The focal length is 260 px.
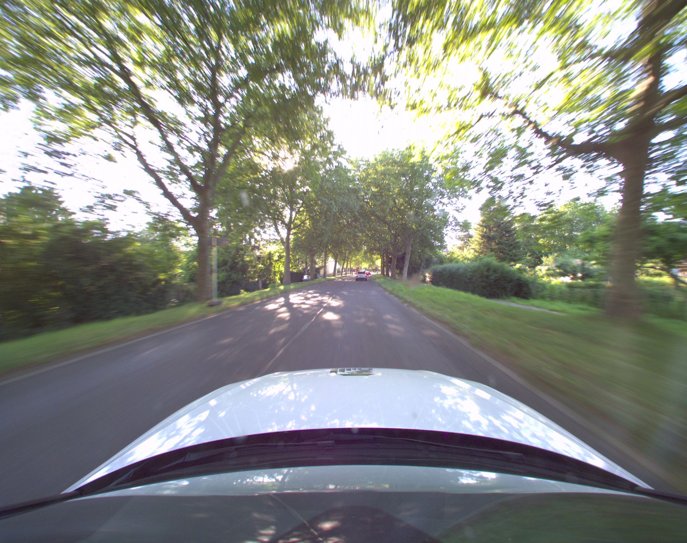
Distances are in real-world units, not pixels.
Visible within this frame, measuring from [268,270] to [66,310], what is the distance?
25.4 meters

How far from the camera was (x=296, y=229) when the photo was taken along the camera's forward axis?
94.6 ft

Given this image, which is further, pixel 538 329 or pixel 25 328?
pixel 25 328

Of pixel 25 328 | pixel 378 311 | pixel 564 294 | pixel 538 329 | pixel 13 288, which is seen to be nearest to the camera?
pixel 538 329

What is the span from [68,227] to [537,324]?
1712 cm

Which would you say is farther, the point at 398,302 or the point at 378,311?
the point at 398,302

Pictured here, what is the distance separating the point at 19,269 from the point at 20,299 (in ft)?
3.91

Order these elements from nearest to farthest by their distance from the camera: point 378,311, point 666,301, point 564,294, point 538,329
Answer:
point 538,329 → point 378,311 → point 666,301 → point 564,294

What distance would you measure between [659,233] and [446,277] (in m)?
16.2

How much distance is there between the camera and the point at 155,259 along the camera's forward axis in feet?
50.3

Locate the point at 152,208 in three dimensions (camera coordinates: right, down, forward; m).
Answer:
(-10.10, -3.32, 14.06)

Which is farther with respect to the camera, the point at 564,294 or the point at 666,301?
the point at 564,294

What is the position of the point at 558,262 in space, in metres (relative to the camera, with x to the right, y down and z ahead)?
(21.69, -0.88, 25.93)

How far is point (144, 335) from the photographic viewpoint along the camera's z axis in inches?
256

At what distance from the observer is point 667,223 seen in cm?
1388

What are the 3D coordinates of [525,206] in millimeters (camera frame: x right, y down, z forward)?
(9365, -3321, 13247)

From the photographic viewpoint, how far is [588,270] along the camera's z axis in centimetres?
2305

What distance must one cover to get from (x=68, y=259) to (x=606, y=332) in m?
17.2

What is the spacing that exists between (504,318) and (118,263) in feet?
55.7

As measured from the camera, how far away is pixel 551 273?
31745 mm

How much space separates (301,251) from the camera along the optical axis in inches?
1715

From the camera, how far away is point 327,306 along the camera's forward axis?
11389 mm

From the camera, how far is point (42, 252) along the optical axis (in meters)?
10.2
